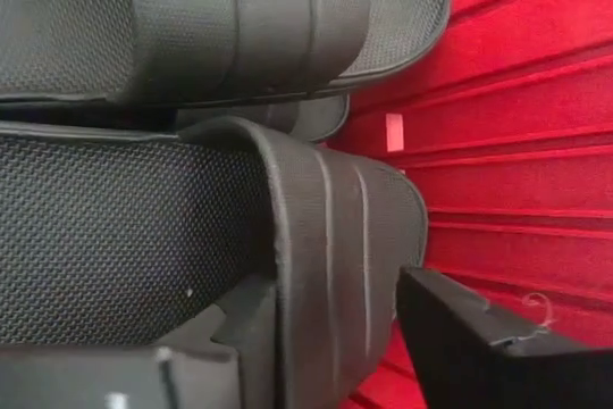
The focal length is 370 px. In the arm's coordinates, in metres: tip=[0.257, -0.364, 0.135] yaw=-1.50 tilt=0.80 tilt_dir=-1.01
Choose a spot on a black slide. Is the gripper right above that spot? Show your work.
Black slide: pixel (327, 261)
Going straight down, the gripper lands at: (336, 267)
Error right in the picture ≈ -0.005 m
Error up in the picture ≈ 0.002 m
Picture right, in the arm's axes = (cos(yaw), sin(yaw)) = (cos(-1.50), sin(-1.50)) = (0.071, -0.997)
Picture up, in the arm's axes = (-sin(yaw), cos(yaw)) = (0.997, 0.071)
Move = error right · picture right + error up · picture up = -0.005 · (0.071, -0.997) + 0.002 · (0.997, 0.071) = (0.002, 0.005) m
Goal = tip + move = (0.257, -0.364) + (0.002, 0.005) = (0.259, -0.359) m
Length of the move = √(0.002² + 0.005²) = 0.005 m
Lined up (within 0.02 m)? 0.005 < 0.02, so yes
